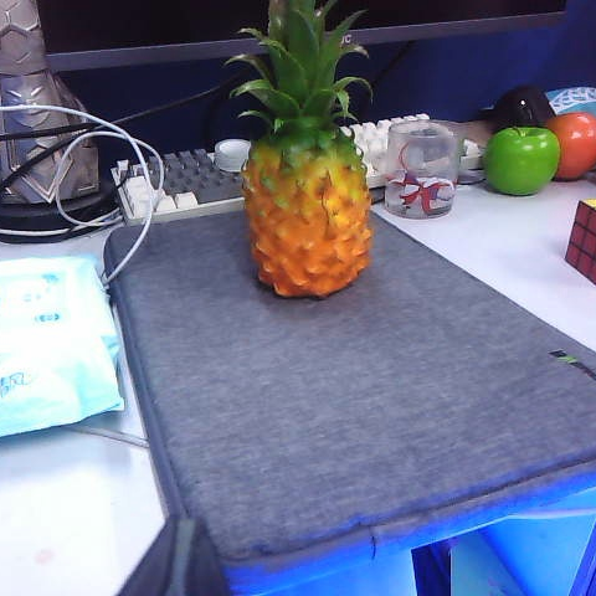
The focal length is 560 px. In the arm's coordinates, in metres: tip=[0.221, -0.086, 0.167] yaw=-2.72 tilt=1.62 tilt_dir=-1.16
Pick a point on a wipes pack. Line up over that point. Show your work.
Wipes pack: at (6, 347)
Where the gripper would land: below the image
Offset right in the image ≈ -0.141 m
Offset up in the image ≈ 0.221 m
Image right, in the arm's axes = (cos(yaw), sin(yaw)) = (cos(-2.72), sin(-2.72)) = (-0.912, -0.409)
Image up, in the arm's axes = (-sin(yaw), cos(yaw)) = (0.409, -0.912)
Move = offset right · image right + offset up · image up = -0.141 · (-0.912, -0.409) + 0.221 · (0.409, -0.912) = (0.219, -0.144) m
Goal = tip + move = (0.221, -0.086) + (0.219, -0.144) = (0.440, -0.230) m
Length of the move = √(0.219² + (-0.144)²) = 0.262 m
Already lined up (within 0.02 m)? 0.262 ≥ 0.02, so no
